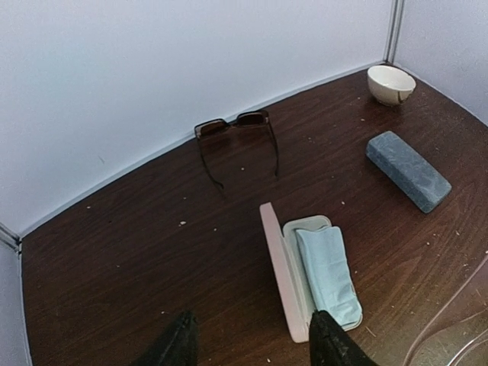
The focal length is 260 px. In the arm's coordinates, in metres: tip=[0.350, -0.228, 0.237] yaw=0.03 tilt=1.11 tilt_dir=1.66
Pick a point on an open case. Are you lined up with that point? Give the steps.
Open case: at (276, 268)
Going straight down, the gripper lands at: (273, 353)
Error right in the image ≈ 0.007 m
Error up in the image ≈ 0.081 m
Image right, in the arm's axes = (cos(yaw), sin(yaw)) = (cos(0.03), sin(0.03)) = (1.000, 0.030)
Image up, in the arm's axes = (-sin(yaw), cos(yaw)) = (-0.030, 1.000)
Move = error right × image right + error up × image up = 0.007 × (1.000, 0.030) + 0.081 × (-0.030, 1.000) = (0.005, 0.081) m
Goal = tip + move = (0.350, -0.228) + (0.005, 0.081) = (0.355, -0.147) m
Length of the move = √(0.005² + 0.081²) = 0.081 m
Lined up (within 0.02 m)? 0.081 ≥ 0.02, so no
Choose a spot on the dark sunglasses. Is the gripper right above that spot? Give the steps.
Dark sunglasses: at (252, 120)
Going straight down, the gripper lands at: (273, 353)
Error right in the image ≈ -0.024 m
Error up in the image ≈ 0.398 m
Image right, in the arm's axes = (cos(yaw), sin(yaw)) = (cos(0.03), sin(0.03)) = (1.000, 0.030)
Image up, in the arm's axes = (-sin(yaw), cos(yaw)) = (-0.030, 1.000)
Move = error right × image right + error up × image up = -0.024 × (1.000, 0.030) + 0.398 × (-0.030, 1.000) = (-0.036, 0.397) m
Goal = tip + move = (0.350, -0.228) + (-0.036, 0.397) = (0.314, 0.169) m
Length of the move = √((-0.036)² + 0.397²) = 0.399 m
Lined up (within 0.02 m)? 0.399 ≥ 0.02, so no
